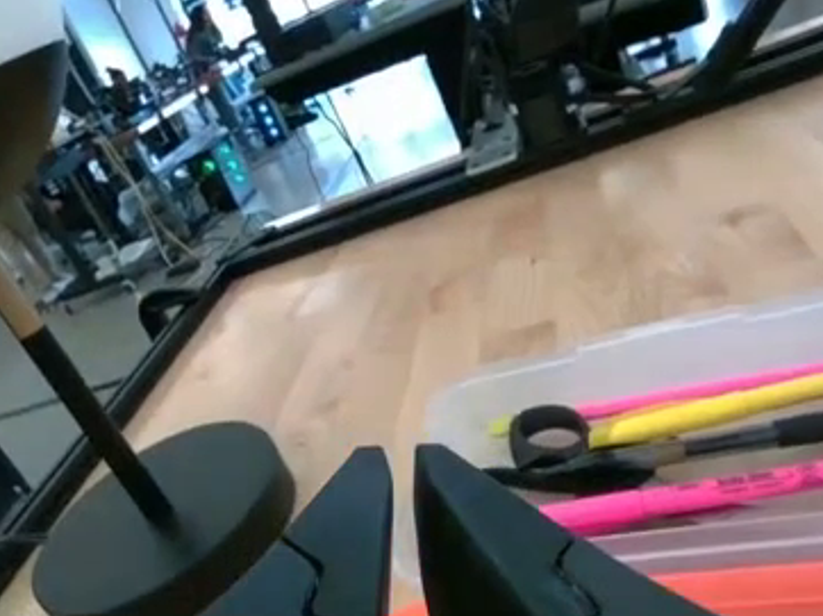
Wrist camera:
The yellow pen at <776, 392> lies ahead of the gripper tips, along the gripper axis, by 18.1 cm.
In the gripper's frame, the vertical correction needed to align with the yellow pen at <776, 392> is 6.8 cm down.
